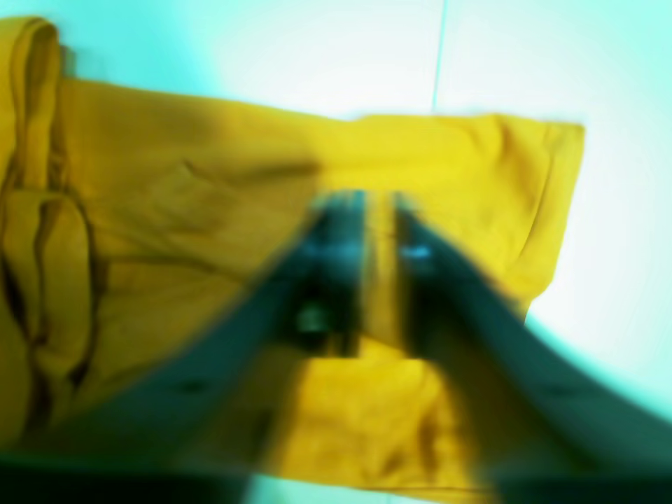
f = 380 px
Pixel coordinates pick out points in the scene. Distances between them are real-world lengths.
Question: I want to know how far the spot at pixel <17, 313> is from the spot at pixel <227, 74>. No need to be exact. Spell it out.
Answer: fourteen centimetres

Question: I want to know how far the spot at pixel <533, 199> is from the t-shirt @ <155, 232>. No need to be exact. Spell it out.
Answer: seventeen centimetres

Question: I want to know how far the spot at pixel <141, 172> is from the spot at pixel <384, 45>. No need to be exact. Spell it out.
Answer: thirteen centimetres

Question: I want to know how far the spot at pixel <587, 221> is from the spot at pixel <299, 64>. No need to be exact. Spell it out.
Answer: seventeen centimetres

Question: What's the distance to the spot at pixel <141, 172> from the camera position? No need to be exact. Spell it out.
Answer: seventeen centimetres

Question: What distance is the t-shirt @ <155, 232> from the camera at? No need to be exact. Spell it out.
Answer: seventeen centimetres

Question: Checking: how far is the spot at pixel <299, 64> from my camera right now? No need to be exact. Spell it out.
Answer: nineteen centimetres

Question: I want to know how far the spot at pixel <384, 45> is from the camera. No need to be exact. Spell it out.
Answer: nineteen centimetres

